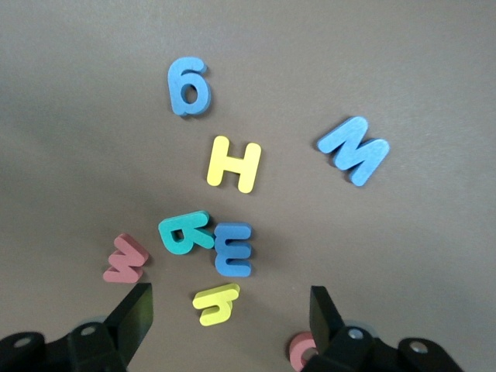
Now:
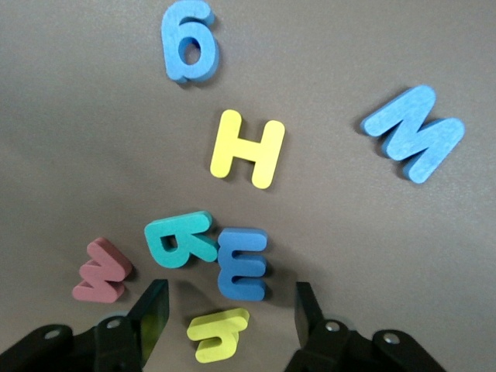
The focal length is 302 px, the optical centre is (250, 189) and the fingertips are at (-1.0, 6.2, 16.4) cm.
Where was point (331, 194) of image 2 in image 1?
[297, 195]
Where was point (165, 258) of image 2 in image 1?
[174, 247]
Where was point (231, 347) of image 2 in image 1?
[227, 313]
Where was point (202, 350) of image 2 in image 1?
[205, 316]
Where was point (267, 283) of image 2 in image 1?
[252, 263]
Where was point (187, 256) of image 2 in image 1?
[192, 244]
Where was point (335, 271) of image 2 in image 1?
[303, 252]
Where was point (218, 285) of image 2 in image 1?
[215, 266]
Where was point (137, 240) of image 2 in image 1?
[152, 234]
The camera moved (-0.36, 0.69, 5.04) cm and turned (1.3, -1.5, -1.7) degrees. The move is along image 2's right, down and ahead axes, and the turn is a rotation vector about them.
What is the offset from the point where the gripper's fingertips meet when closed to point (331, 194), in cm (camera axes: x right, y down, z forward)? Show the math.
In image 1: (297, 195)
Lens distortion: small
With the camera's turn undone = (297, 195) rotated by (-1.3, 1.5, 1.7) degrees = (305, 203)
Shift in x = 305 - 331 = -26 px
Pixels from centre = 305 - 250 = 55 px
Depth = (focal length * move right - pixels from centre * move ahead) / shift = (302 * (-0.36) - 55 * 5.04) / (-26) = (-108.72 - 277.2) / (-26) = -385.92 / (-26) = 14.8 cm
Right of the camera = (x - centre x) * depth / focal length = (331 - 250) * 14.8 / 302 = 4.0 cm
Down from the camera = (y - centre y) * depth / focal length = (194 - 189) * 14.8 / 302 = 0.2 cm
Offset = (right, down, depth) - fingertips = (4.0, 0.2, 14.8) - (-1.0, 6.2, 16.4) = (5.0, -6.0, -1.6) cm
Between the fingers? no
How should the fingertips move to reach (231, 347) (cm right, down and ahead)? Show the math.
In image 1: (227, 313)
Lens distortion: small
With the camera's turn undone = (227, 313) rotated by (-1.3, 1.5, 1.7) degrees = (231, 320)
Shift in y = 320 - 347 = -27 px
Pixels from centre = 320 - 189 = 131 px
Depth = (focal length * move down - pixels from centre * move ahead) / shift = (302 * 0.69 - 131 * 5.04) / (-27) = (208.38 - 660.24) / (-27) = -451.86 / (-27) = 16.7 cm
Right of the camera = (x - centre x) * depth / focal length = (231 - 250) * 16.7 / 302 = -1.1 cm
Down from the camera = (y - centre y) * depth / focal length = (347 - 189) * 16.7 / 302 = 8.7 cm
Offset = (right, down, depth) - fingertips = (-1.1, 8.7, 16.7) - (-1.0, 6.2, 16.4) = (-0.1, 2.5, 0.3) cm
Between the fingers? no
